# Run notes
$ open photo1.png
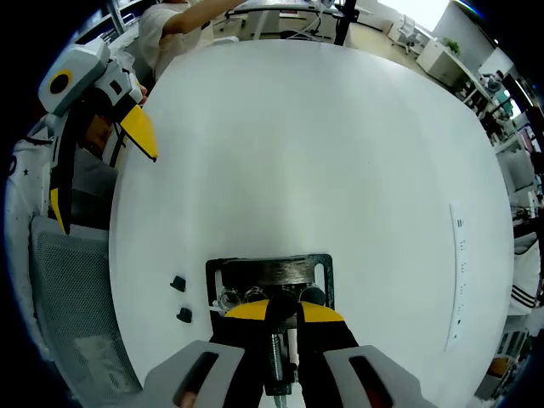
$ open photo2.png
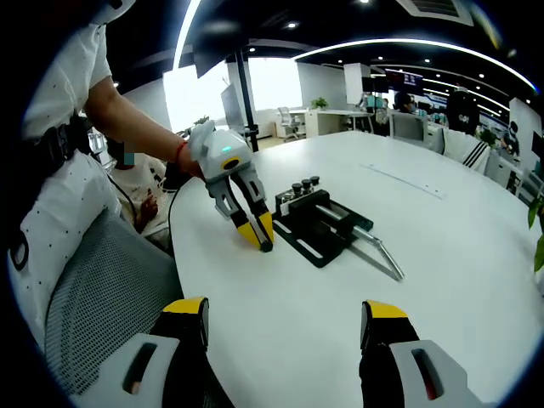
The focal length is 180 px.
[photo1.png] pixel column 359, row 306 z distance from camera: 19 centimetres
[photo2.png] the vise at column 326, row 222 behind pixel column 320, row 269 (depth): 4 centimetres
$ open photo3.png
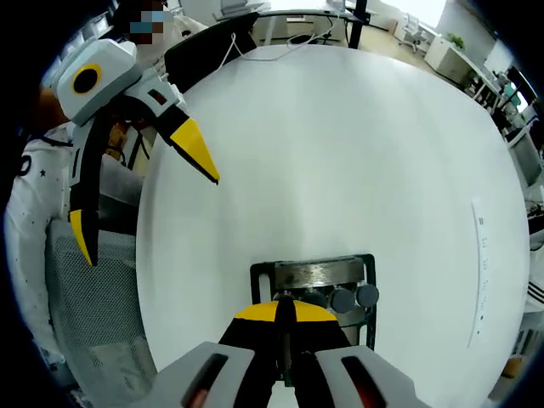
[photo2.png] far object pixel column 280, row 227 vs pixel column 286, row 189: pixel column 286, row 189
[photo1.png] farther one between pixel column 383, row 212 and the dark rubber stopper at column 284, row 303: pixel column 383, row 212
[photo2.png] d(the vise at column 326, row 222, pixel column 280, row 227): 9 centimetres
